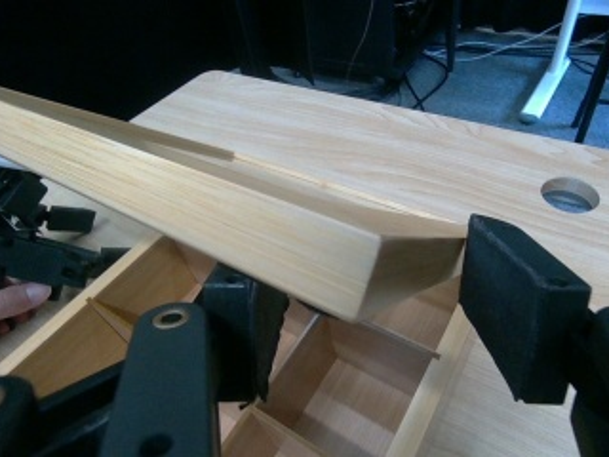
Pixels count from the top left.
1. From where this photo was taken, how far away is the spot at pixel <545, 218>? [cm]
Approx. 35.2 cm.
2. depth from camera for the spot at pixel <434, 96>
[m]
Approx. 1.606 m.
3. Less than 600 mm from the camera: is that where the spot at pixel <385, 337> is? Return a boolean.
True
